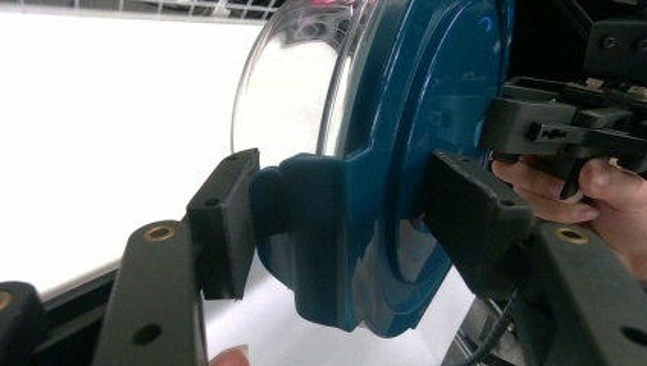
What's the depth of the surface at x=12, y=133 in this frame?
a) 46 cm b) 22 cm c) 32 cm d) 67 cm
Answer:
c
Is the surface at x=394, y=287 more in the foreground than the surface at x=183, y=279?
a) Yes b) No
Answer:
b
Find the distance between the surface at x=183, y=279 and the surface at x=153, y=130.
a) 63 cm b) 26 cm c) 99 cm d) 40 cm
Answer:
d
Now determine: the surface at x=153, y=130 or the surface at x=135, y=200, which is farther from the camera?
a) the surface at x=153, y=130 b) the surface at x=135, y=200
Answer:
a
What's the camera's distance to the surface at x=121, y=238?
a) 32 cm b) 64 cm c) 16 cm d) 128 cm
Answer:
a
